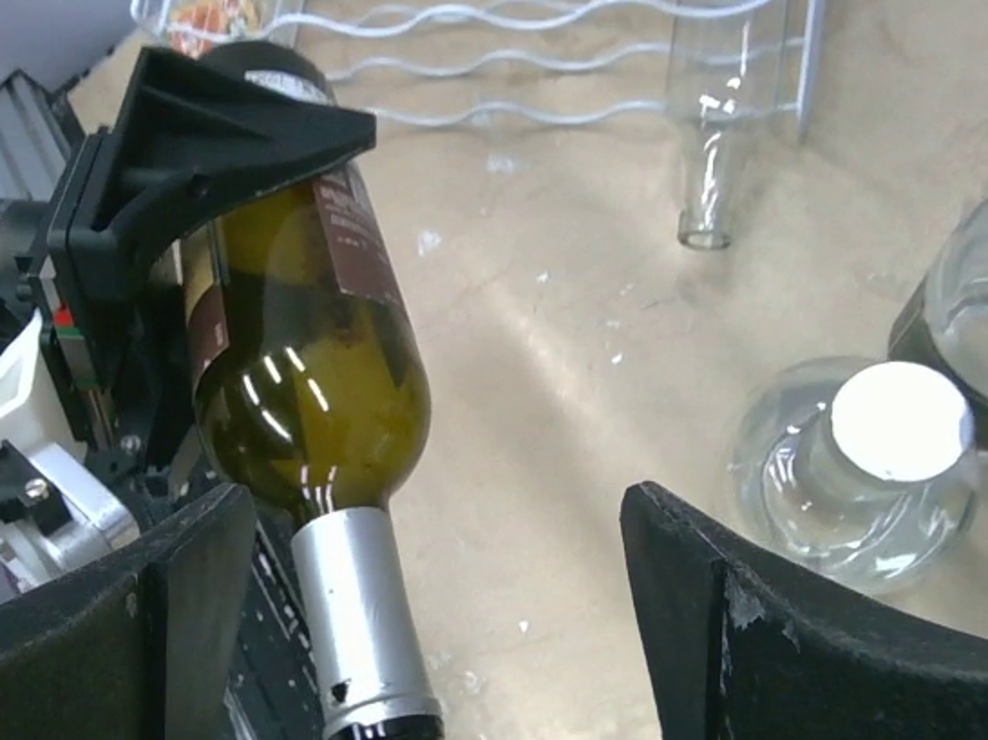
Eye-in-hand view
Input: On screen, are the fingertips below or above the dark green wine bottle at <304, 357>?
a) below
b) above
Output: a)
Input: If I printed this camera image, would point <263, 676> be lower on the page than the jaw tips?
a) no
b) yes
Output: b)
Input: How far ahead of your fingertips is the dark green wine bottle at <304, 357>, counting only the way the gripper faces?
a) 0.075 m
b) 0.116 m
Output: a)
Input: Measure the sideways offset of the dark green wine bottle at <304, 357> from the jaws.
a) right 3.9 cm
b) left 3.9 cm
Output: b)
